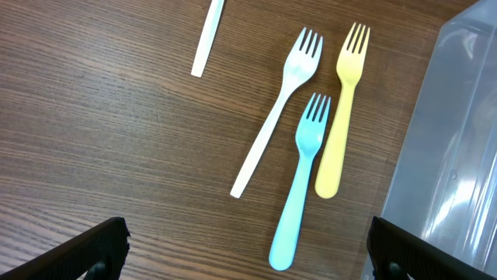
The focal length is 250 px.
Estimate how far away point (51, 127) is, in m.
0.206
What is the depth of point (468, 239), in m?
0.249
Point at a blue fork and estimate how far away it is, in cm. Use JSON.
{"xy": [311, 128], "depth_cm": 22.8}
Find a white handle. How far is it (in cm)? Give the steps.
Pixel: (262, 138)
Edge pixels: (233, 196), (285, 94)
Size in the image = sqrt((285 - 233)**2 + (196 - 94)**2) = 114 px
Physical size ~ 10.2 cm
Distance = focal length * physical size / size in the image = 250 * 10.2 / 114 = 22.4 cm
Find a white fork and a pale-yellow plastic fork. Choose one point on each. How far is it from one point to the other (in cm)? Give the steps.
White fork: pixel (303, 59), depth ~ 22.0 cm
Pale-yellow plastic fork: pixel (352, 54), depth ~ 23.3 cm
Gap in the image plane ~ 5.0 cm
Depth gap = 23.3 - 22.0 = 1.3 cm
Distance = sqrt(gap in the image plane**2 + depth gap**2) = sqrt(5.0**2 + 1.3**2) = 5.2 cm
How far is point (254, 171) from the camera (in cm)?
22.6
